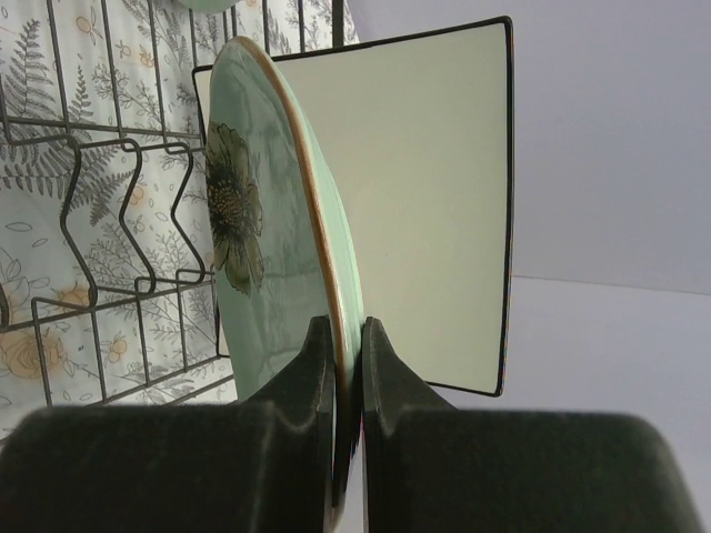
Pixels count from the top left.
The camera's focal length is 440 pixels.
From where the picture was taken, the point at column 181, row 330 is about 34.6 cm away.
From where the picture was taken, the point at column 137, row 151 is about 30.5 cm away.
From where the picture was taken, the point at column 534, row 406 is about 53.0 cm away.
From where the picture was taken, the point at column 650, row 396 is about 49.7 cm away.
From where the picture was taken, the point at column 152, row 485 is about 3.1 cm away.
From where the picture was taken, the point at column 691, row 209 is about 50.2 cm away.
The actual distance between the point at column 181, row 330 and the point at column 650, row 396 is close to 51.0 cm.
